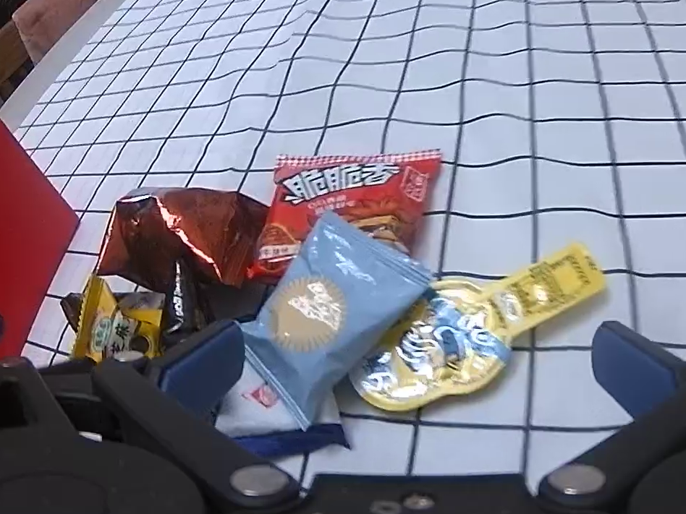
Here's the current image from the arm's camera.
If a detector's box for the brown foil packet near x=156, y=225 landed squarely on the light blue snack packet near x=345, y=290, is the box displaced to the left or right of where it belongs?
right
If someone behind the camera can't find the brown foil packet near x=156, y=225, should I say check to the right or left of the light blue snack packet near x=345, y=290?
left
